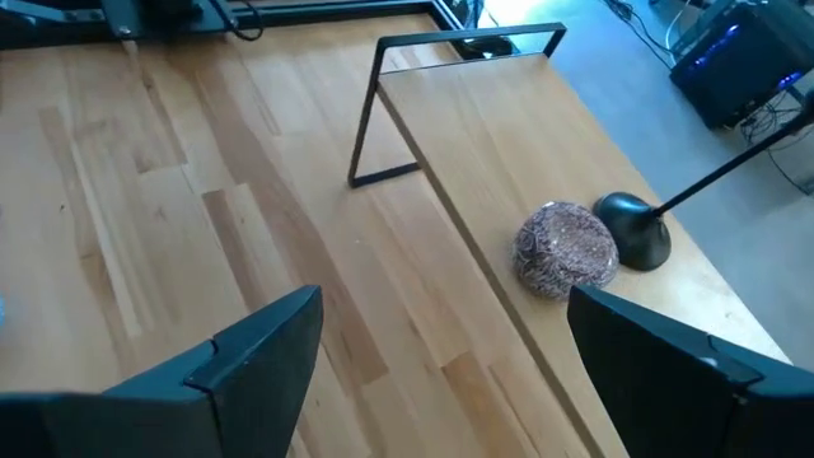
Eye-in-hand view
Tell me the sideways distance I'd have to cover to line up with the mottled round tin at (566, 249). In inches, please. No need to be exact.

The side-to-side move that centers the gripper on the mottled round tin at (566, 249) is 3in right.

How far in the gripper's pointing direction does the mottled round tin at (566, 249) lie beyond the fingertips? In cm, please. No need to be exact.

Counting only the direction the gripper points, the mottled round tin at (566, 249) is ahead of the jaw tips by 13cm.

